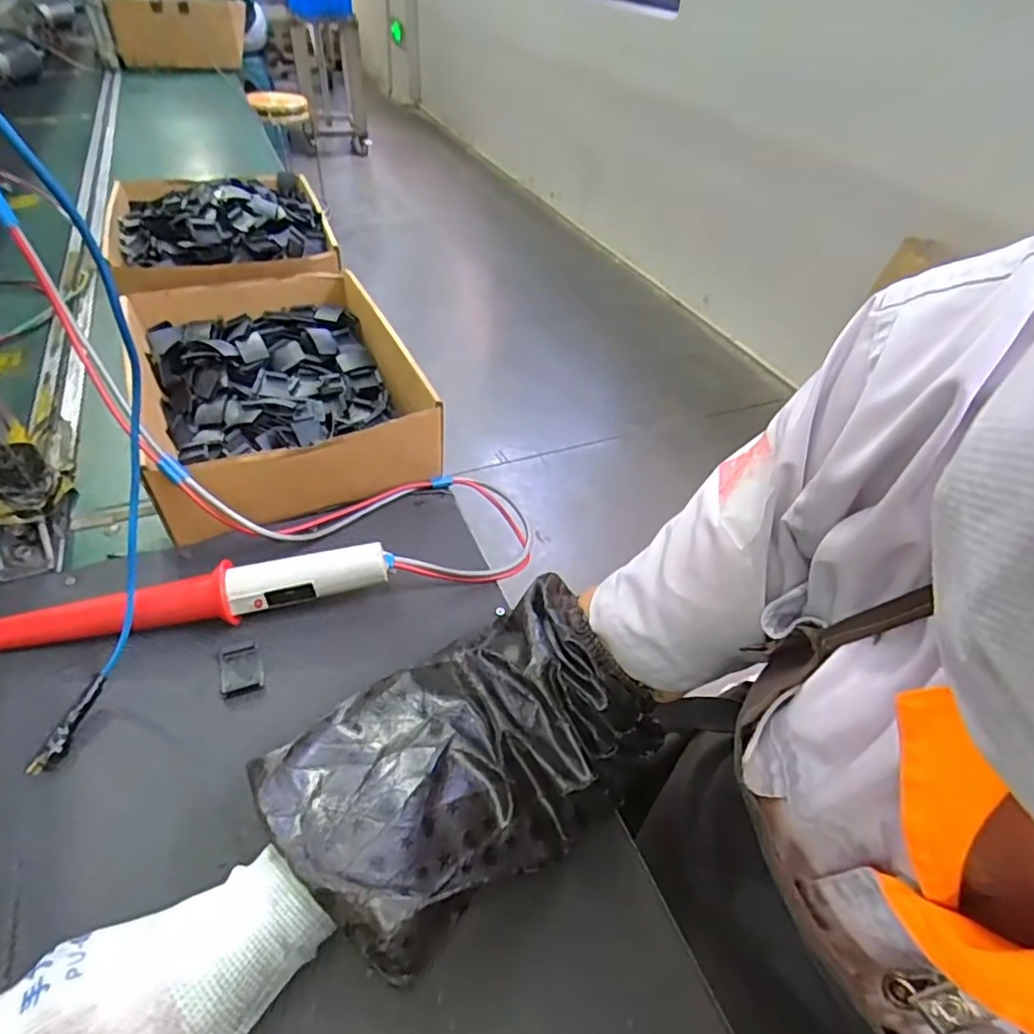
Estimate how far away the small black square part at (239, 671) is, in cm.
39.2
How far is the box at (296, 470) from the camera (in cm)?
57.2
